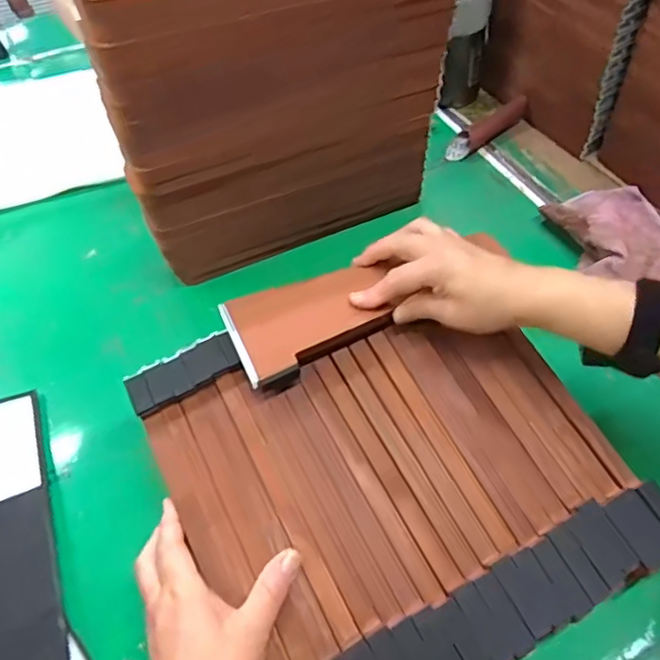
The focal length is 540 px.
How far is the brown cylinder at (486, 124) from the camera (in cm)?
72.7
